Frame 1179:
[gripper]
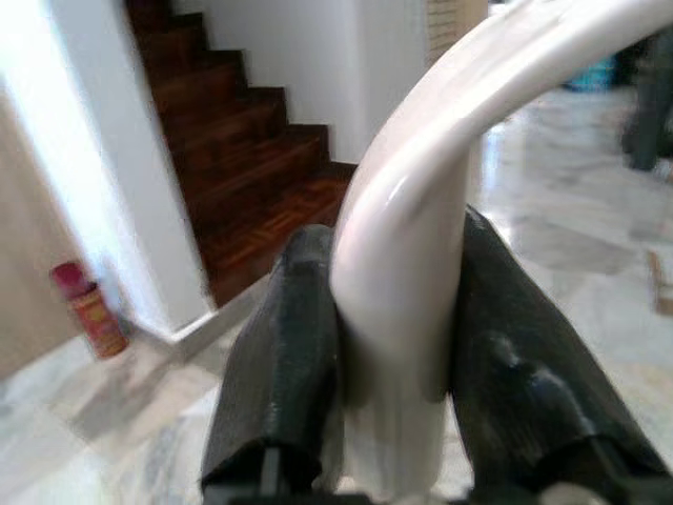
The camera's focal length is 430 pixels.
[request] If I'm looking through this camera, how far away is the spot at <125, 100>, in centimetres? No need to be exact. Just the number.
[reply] 91
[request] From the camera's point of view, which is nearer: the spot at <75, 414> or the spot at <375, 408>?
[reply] spot at <375, 408>
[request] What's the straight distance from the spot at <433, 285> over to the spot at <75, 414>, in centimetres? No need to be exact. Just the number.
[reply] 128
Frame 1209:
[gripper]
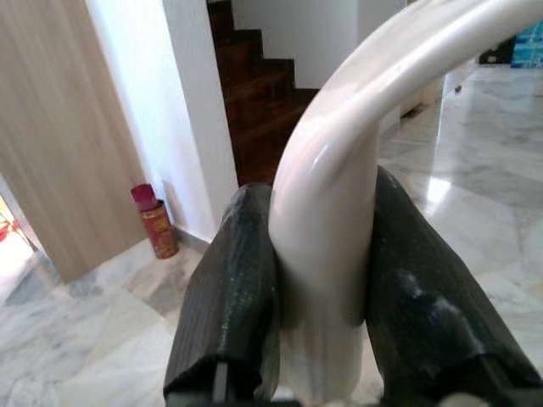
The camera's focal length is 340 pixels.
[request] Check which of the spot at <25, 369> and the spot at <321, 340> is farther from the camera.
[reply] spot at <25, 369>
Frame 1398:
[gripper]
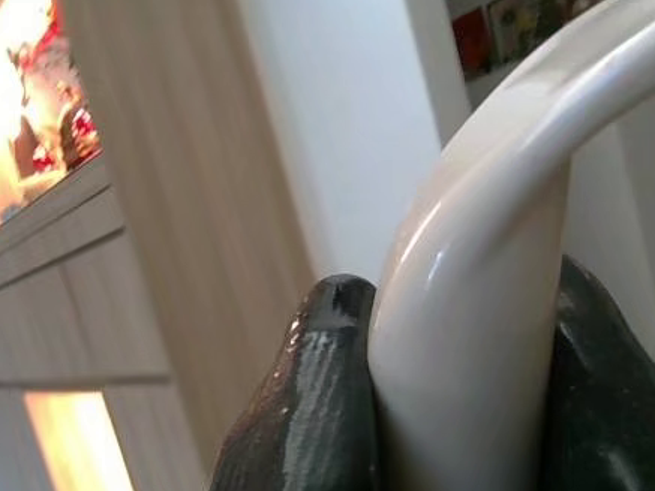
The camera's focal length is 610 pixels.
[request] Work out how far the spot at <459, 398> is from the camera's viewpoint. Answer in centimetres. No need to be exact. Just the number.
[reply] 6
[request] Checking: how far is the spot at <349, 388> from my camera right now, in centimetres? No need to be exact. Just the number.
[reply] 6
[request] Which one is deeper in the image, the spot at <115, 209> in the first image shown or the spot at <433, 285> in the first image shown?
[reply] spot at <115, 209> in the first image shown
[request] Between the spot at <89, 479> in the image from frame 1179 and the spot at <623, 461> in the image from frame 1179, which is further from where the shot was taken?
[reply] spot at <89, 479> in the image from frame 1179
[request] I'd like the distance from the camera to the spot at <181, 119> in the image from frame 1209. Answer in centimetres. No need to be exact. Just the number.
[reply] 101
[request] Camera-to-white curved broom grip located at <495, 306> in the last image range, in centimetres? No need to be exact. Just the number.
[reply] 6
